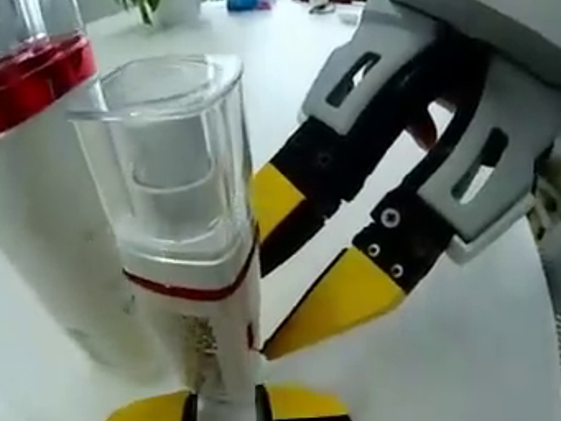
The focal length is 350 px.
Q1. If you stretched a string from the small bottle located at x=191, y=263 straight to the spot at x=153, y=413, how long would it be? Roughly is fine. If something is missing from the image, reply "NOT_FOUND".
A1. around 5 cm

Q2. distance from camera to the tall bottle? Roughly is fine. If something is missing from the image, reply "NOT_FOUND".
A2. around 6 cm

Q3. What is the range offset of the spot at x=254, y=372 behind the spot at x=71, y=130? Roughly is fine.
A3. around 5 cm

